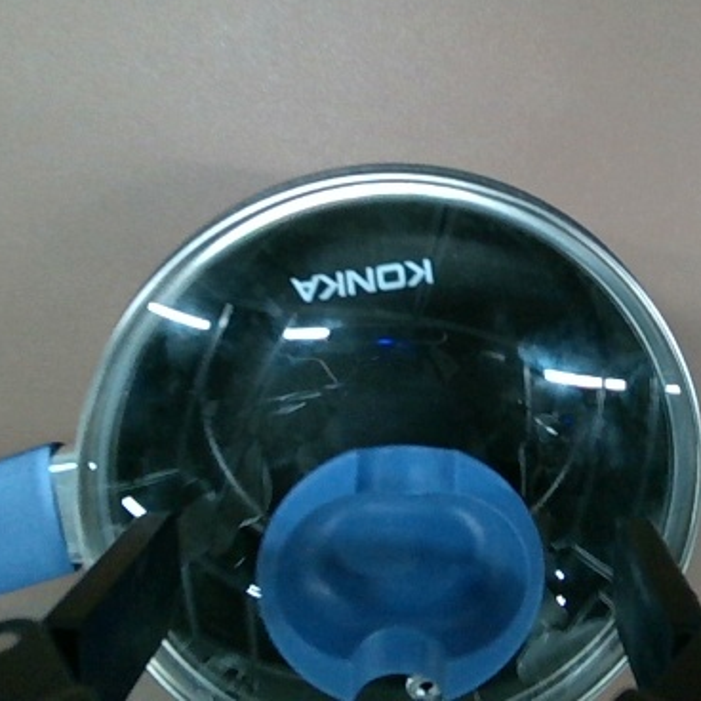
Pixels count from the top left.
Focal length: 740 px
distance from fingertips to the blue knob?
0.7 centimeters
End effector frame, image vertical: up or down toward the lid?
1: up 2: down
1
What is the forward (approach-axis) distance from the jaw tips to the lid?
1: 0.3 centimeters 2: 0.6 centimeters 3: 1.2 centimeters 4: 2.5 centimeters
4
